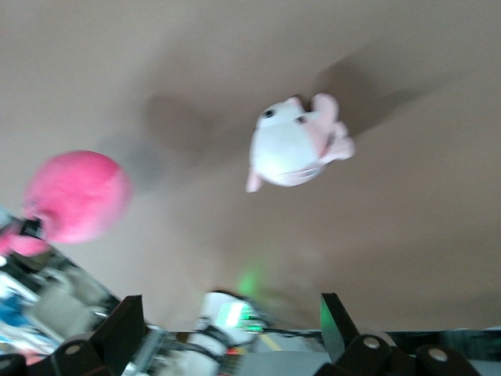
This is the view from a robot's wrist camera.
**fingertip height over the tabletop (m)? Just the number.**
0.399

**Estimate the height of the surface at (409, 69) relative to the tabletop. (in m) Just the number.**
0.000

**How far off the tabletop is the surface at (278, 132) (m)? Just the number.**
0.147

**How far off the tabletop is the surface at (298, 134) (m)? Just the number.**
0.140

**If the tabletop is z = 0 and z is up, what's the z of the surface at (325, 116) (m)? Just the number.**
0.045

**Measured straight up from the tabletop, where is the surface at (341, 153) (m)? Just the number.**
0.145

